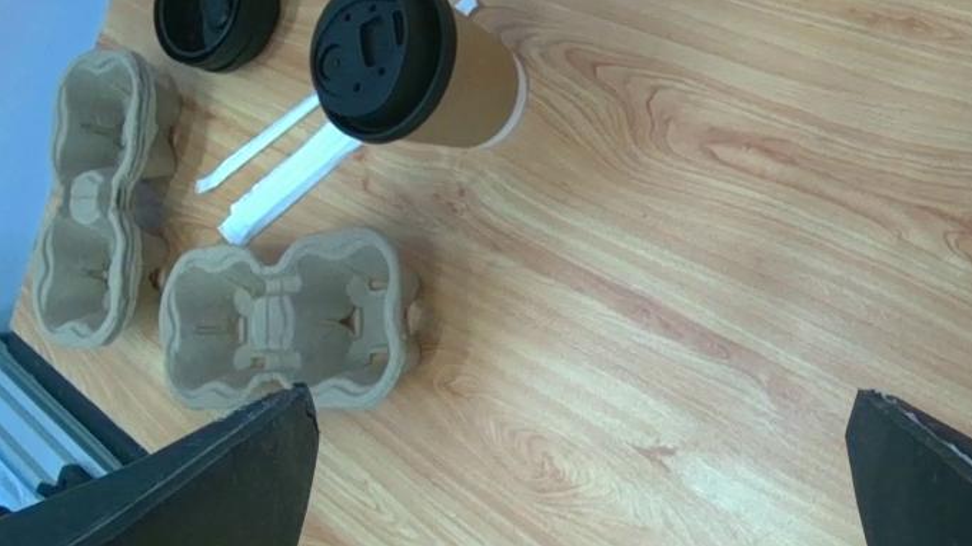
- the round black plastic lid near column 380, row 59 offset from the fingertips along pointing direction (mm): 301
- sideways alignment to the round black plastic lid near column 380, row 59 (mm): 99 to the left
